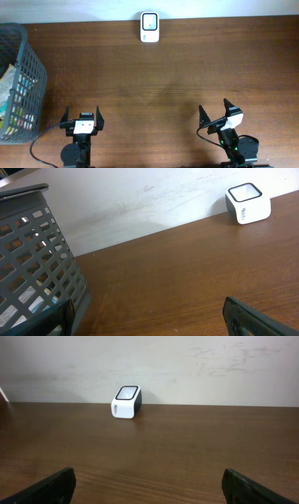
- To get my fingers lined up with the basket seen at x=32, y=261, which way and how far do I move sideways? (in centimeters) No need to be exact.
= left by 20
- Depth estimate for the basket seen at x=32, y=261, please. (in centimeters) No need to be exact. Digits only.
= 25
